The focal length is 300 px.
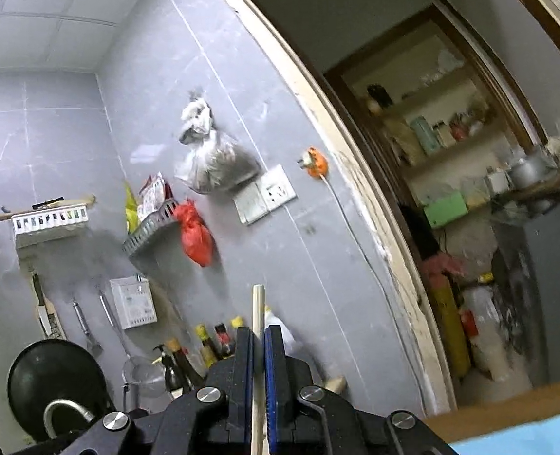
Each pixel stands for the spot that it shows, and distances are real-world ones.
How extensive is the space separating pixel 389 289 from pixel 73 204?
2.948 ft

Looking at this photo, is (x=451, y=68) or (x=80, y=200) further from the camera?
(x=451, y=68)

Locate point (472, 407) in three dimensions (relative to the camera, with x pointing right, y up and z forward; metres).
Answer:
(0.293, -0.250, 0.313)

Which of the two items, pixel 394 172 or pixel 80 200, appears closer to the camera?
pixel 80 200

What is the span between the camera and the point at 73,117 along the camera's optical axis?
993 mm

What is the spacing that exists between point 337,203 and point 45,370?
0.839 metres

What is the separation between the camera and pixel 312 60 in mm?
1869

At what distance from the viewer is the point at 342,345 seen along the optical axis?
0.686m

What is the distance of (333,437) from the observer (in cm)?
5.8

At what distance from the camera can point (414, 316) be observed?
59.5 cm

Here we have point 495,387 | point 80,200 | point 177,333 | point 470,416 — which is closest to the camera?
point 470,416

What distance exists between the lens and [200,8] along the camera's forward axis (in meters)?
0.780

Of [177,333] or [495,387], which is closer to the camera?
[177,333]

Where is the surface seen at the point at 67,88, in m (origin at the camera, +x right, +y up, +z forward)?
(-0.944, 0.679, 1.015)

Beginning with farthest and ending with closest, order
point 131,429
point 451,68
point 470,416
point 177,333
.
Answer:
point 451,68, point 177,333, point 470,416, point 131,429

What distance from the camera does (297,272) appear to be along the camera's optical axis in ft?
2.391

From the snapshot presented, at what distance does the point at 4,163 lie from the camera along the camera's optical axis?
69.1 centimetres

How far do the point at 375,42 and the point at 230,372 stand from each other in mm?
2082

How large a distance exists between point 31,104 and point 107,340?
1.011 metres

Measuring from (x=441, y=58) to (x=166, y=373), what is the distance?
84.34 inches

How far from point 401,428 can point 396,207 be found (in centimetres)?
68.7

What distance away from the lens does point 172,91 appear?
0.880 m

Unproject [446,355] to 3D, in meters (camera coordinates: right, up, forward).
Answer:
(0.421, -0.301, 0.611)
